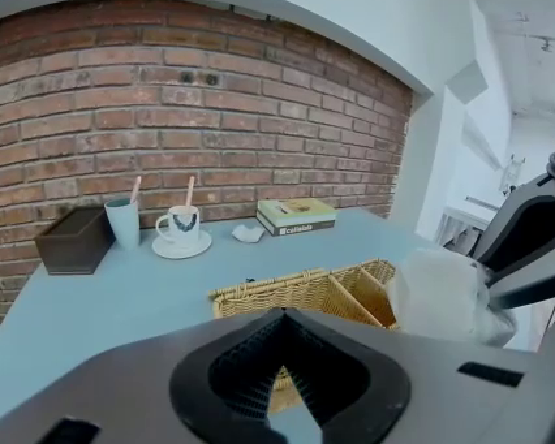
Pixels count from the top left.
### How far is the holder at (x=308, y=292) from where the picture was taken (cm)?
29.2cm

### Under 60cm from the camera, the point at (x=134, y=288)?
yes

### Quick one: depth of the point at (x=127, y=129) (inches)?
16.7in

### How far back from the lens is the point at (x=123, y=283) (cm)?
33.9cm

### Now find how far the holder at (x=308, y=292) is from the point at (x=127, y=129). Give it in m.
0.591m

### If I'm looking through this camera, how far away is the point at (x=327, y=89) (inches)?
25.1in

